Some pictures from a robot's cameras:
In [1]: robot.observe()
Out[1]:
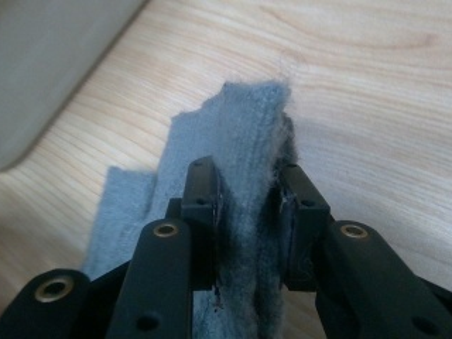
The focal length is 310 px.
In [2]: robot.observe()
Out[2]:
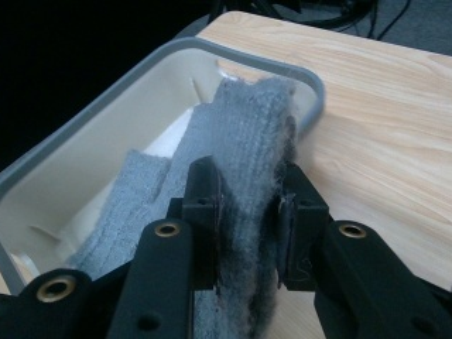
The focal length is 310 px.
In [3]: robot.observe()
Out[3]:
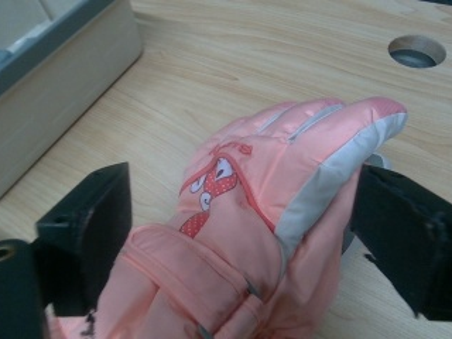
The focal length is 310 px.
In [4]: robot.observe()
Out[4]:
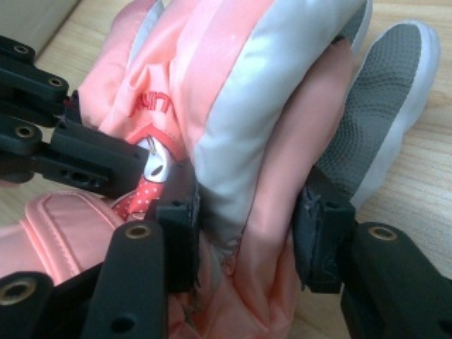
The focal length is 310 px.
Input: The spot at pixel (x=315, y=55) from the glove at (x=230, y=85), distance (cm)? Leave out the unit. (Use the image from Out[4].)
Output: 2.1
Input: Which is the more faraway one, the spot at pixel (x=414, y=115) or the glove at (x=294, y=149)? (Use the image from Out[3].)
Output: spot at pixel (x=414, y=115)
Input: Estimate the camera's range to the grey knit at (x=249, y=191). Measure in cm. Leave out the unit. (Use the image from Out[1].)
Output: 8.8
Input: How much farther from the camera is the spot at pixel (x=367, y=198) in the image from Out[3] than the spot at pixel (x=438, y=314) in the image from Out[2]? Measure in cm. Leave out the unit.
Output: 4.0
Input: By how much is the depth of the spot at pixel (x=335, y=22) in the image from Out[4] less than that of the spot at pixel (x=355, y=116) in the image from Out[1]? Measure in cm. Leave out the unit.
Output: 8.1
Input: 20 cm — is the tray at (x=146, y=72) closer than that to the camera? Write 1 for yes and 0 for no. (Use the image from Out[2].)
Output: 0
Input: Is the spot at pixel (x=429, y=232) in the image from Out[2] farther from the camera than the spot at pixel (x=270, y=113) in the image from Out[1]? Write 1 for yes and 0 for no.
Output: 1
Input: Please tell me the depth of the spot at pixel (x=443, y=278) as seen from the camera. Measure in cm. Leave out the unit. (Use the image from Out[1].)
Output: 11.4
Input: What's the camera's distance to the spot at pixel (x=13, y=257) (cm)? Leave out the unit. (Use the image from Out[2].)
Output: 24.4
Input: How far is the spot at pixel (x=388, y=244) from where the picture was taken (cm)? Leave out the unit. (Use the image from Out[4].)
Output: 6.6
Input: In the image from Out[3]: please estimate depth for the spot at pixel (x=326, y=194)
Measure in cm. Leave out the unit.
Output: 13.4
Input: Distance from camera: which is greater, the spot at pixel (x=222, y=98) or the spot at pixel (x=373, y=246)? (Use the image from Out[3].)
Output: spot at pixel (x=222, y=98)
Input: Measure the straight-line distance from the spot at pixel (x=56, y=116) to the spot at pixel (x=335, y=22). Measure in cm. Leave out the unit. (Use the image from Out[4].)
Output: 10.8
